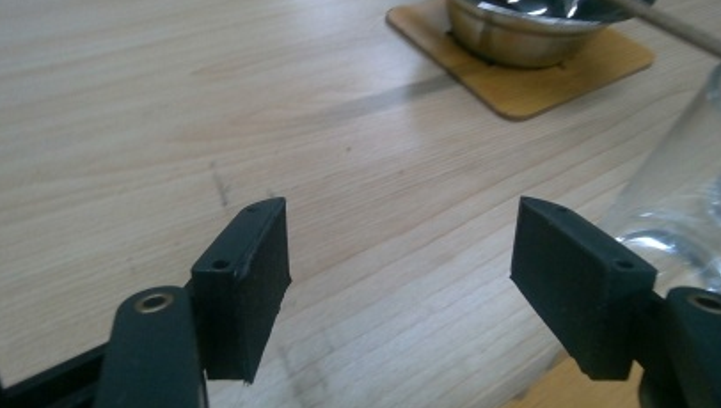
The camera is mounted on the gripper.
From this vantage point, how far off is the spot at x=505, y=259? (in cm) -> about 16.5 centimeters
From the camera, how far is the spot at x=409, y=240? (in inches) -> about 6.7 inches
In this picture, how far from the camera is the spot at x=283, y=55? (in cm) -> about 25.1 centimeters
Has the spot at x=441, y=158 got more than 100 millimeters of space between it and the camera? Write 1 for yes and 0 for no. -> 1
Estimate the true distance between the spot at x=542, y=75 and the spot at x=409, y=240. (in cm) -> about 15.3 centimeters
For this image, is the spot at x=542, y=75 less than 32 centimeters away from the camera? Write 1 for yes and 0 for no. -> 1
